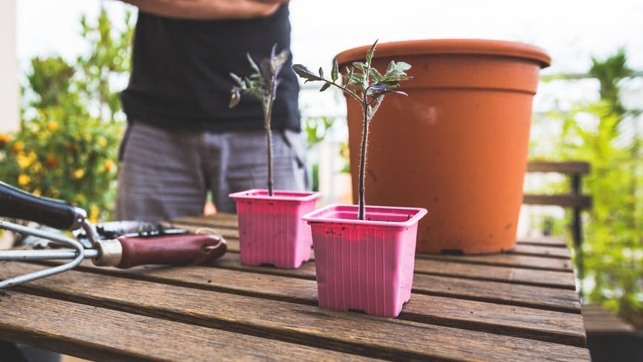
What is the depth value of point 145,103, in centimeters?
99.6
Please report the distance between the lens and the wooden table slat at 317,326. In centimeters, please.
51.3
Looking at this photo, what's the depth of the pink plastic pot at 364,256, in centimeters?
54.7
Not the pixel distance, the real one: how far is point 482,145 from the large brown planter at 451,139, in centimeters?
3.4
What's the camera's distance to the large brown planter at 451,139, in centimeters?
73.6
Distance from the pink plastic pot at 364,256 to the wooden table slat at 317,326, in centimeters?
6.8
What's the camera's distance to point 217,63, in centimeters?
98.1
